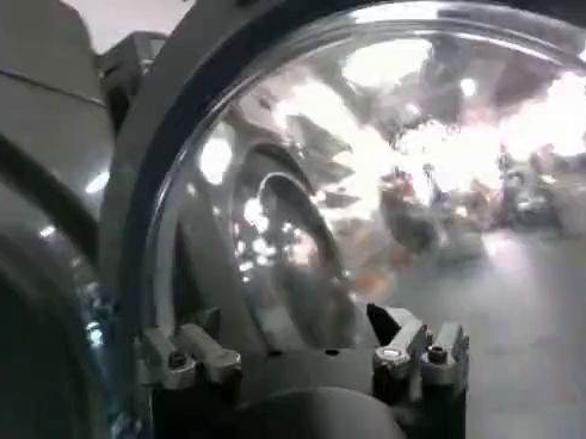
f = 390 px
<question>600 mm: is the point at <98, 155> farther than that from the camera?</question>
<answer>Nope</answer>
<question>210 mm: is the point at <32, 57> farther than that from the camera?</question>
<answer>Yep</answer>
<question>780 mm: is the point at <1, 209> farther than that from the camera?</question>
<answer>Nope</answer>
<question>540 mm: is the point at <57, 79> farther than that from the camera?</question>
<answer>Nope</answer>
